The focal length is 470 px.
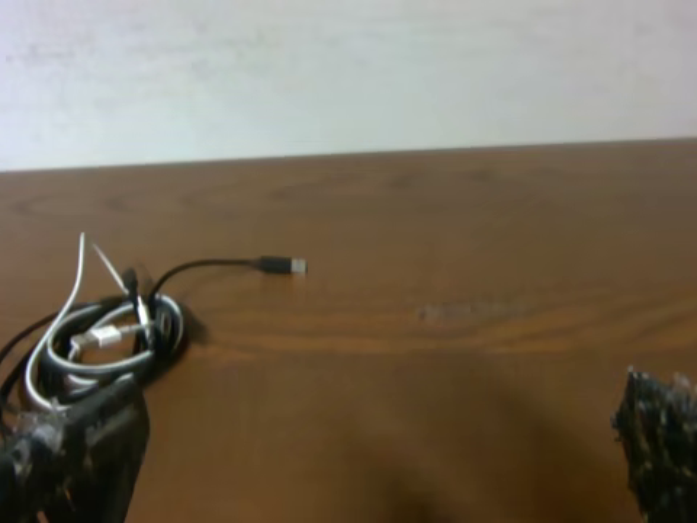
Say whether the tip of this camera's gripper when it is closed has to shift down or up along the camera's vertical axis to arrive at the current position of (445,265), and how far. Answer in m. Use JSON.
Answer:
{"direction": "up", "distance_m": 0.031}

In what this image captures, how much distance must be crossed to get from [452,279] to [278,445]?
0.190m

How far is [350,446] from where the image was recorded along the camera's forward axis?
0.270 metres

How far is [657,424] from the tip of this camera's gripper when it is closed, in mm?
52

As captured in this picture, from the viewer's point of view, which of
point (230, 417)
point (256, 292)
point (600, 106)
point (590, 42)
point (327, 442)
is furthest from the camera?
point (600, 106)

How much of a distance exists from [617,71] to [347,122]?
1.043 ft

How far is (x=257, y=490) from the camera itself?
255 millimetres

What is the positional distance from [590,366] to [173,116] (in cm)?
53.4

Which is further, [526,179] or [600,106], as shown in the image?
[600,106]

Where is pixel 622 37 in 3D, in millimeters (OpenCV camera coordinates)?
(302, -248, 499)

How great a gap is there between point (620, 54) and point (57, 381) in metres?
0.616

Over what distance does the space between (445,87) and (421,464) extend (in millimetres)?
432

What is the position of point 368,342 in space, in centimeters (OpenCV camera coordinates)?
(1.4, 5.7, 33.6)

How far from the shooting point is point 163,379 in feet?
1.068

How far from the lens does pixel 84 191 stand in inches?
22.78

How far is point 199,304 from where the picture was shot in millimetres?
387

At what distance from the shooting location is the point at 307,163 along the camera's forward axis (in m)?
0.588

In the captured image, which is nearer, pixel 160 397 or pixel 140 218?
pixel 160 397

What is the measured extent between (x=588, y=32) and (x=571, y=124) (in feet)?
0.336

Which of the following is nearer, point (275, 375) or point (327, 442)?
point (327, 442)

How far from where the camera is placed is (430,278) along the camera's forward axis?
15.20 inches

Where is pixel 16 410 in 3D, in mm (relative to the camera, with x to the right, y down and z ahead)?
(-213, 96, 312)

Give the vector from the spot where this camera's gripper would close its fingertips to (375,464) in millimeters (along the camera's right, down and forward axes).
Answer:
(10, 77, 165)

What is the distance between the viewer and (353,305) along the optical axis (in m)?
0.368

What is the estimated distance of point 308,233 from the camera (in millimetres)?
458

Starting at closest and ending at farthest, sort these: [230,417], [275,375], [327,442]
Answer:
[327,442]
[230,417]
[275,375]

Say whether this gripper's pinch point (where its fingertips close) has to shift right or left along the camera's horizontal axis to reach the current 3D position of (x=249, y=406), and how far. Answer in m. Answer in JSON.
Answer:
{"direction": "left", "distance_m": 0.067}
